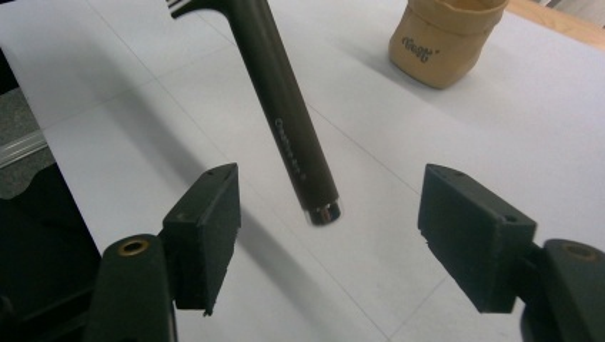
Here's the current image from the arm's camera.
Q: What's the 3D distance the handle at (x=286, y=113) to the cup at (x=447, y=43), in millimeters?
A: 206
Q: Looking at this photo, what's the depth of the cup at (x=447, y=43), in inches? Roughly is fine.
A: 10
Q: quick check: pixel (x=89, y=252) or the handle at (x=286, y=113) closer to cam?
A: handle at (x=286, y=113)
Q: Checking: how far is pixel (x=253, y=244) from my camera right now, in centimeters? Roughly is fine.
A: 21
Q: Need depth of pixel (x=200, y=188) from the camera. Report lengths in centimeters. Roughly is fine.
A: 9
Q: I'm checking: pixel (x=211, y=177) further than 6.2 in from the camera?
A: no
